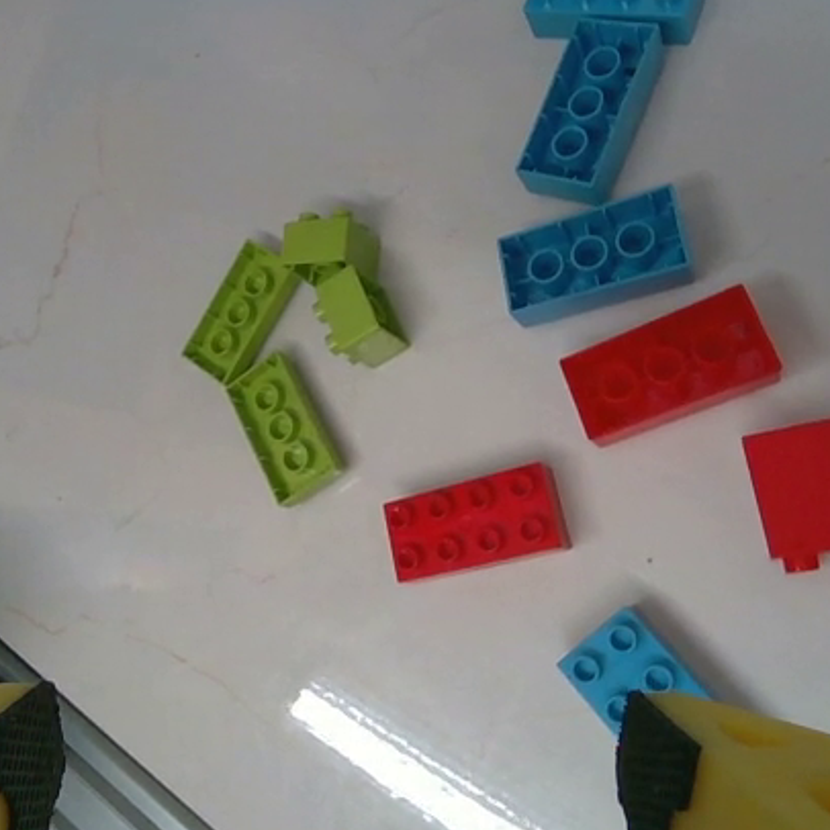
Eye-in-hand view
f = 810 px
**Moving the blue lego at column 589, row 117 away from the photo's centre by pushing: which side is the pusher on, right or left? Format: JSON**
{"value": "left"}

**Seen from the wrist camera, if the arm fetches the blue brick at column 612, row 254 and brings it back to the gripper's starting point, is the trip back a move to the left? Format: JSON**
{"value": "yes"}

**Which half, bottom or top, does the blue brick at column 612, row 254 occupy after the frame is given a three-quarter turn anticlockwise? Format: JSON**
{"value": "bottom"}

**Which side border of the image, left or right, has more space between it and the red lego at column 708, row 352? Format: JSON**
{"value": "left"}

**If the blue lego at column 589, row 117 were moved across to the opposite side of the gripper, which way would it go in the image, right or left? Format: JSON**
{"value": "left"}

